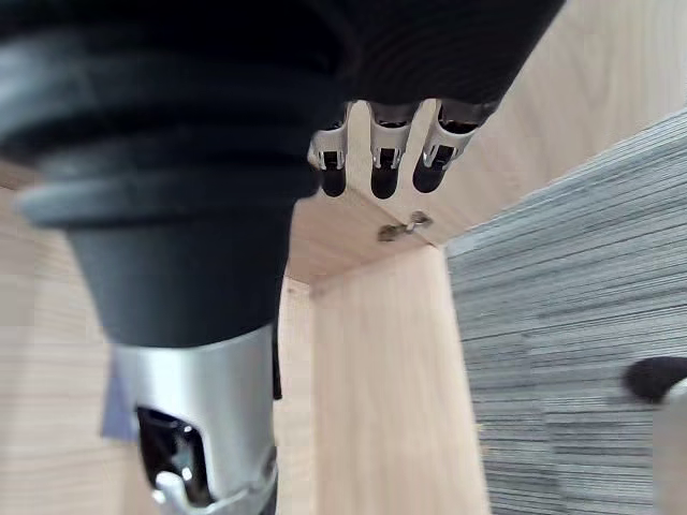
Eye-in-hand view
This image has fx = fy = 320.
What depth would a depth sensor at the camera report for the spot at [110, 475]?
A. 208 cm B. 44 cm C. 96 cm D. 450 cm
B

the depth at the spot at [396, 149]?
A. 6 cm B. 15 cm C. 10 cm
B

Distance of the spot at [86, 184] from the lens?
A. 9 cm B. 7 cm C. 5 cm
C

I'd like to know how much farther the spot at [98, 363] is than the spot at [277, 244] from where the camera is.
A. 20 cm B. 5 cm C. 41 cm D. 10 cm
C

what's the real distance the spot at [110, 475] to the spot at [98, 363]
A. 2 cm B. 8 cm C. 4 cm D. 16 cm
D

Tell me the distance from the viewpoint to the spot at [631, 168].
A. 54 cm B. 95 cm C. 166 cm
A

